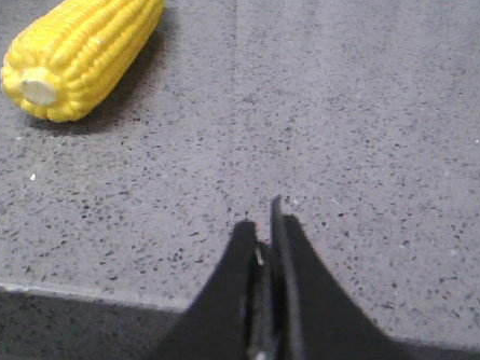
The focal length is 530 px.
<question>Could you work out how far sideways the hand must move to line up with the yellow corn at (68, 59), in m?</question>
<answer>0.095 metres to the left</answer>
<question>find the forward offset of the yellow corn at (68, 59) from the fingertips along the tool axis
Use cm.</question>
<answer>14.9 centimetres</answer>
